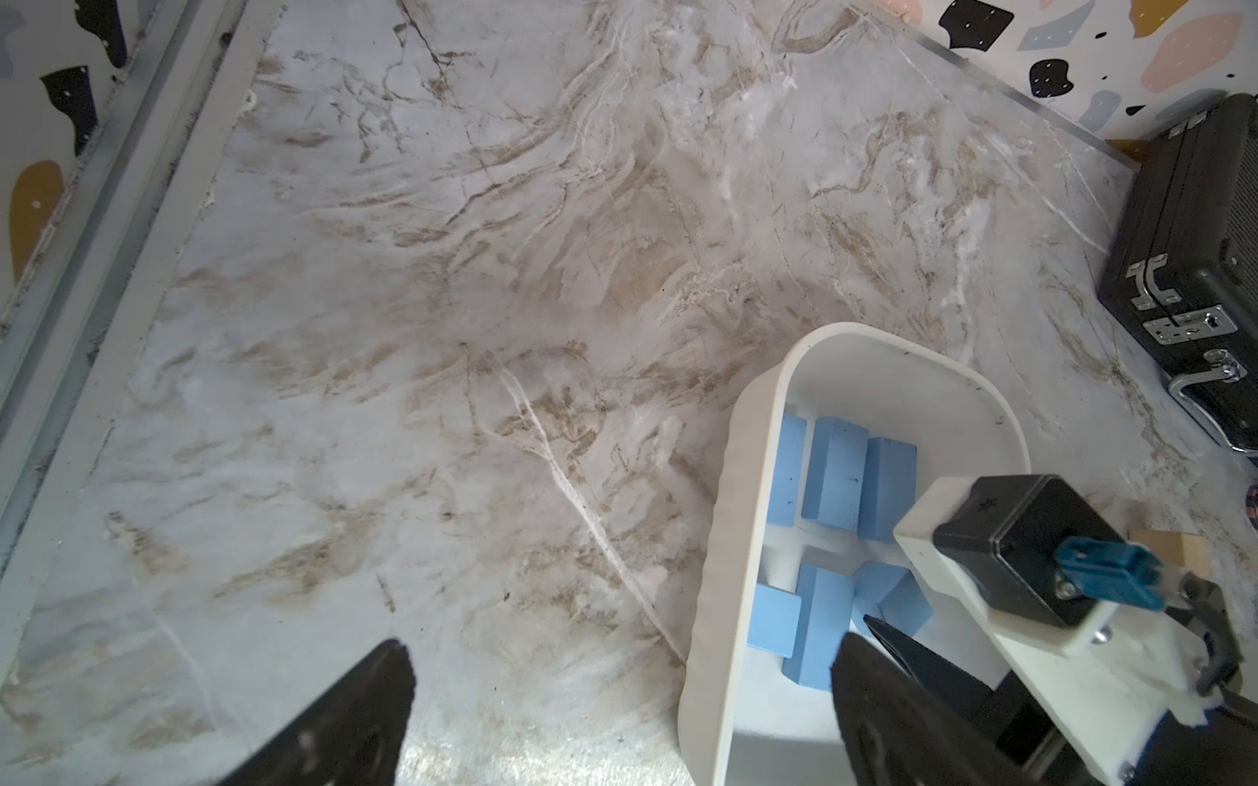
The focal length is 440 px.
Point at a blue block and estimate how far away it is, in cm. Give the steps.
Location: (836, 462)
Edge pixels: (827, 525), (845, 421)
Apparent span = √((845 - 827)² + (525 - 421)²) = 106 px
Actual span ≈ 6.0 cm
Depth = focal length × actual span / apparent span = 440 × 6.0 / 106 = 24.9 cm
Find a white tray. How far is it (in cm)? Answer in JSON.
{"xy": [757, 729], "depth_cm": 24.3}
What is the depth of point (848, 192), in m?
0.320
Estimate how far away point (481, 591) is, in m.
0.218
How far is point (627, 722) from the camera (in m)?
0.227
